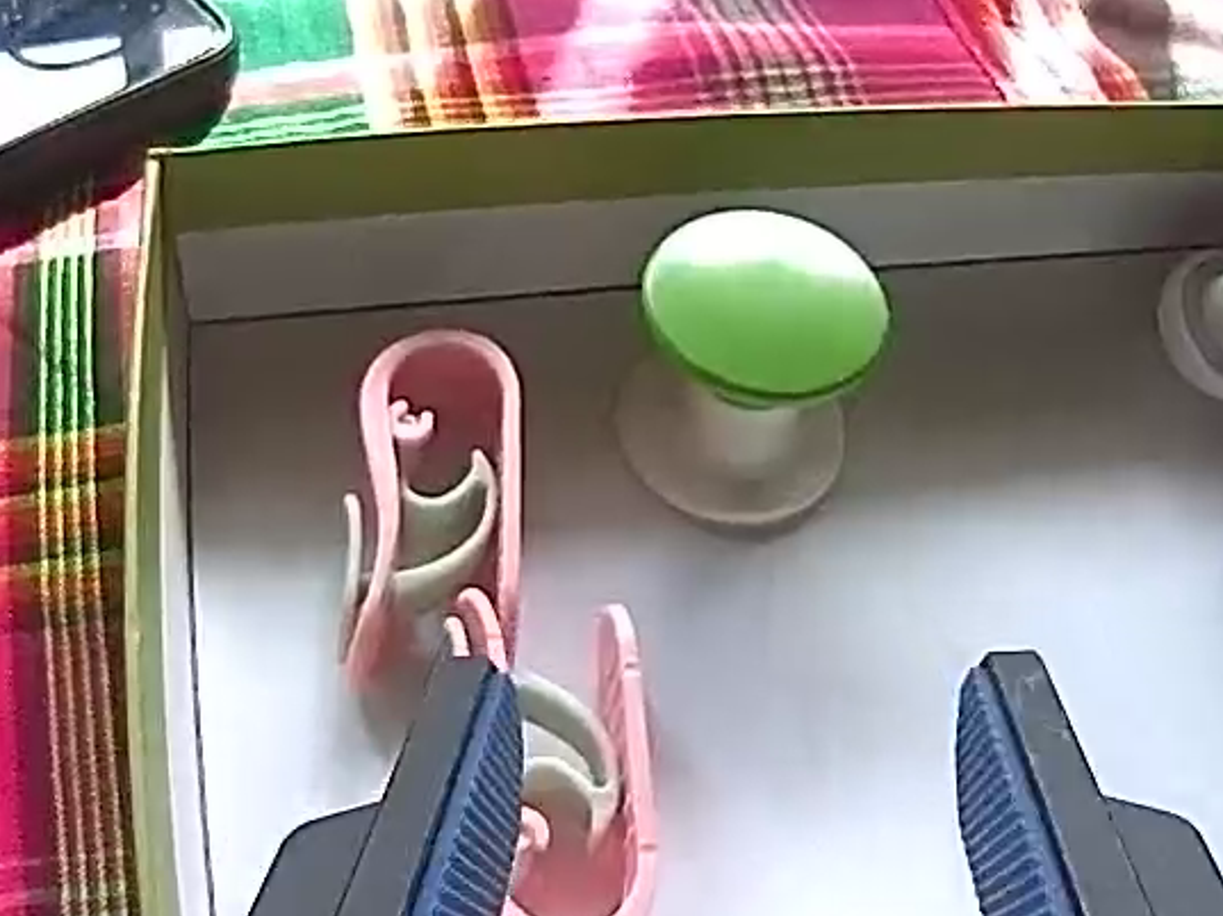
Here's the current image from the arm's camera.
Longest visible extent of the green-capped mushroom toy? approximately 45 mm
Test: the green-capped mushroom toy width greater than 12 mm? yes
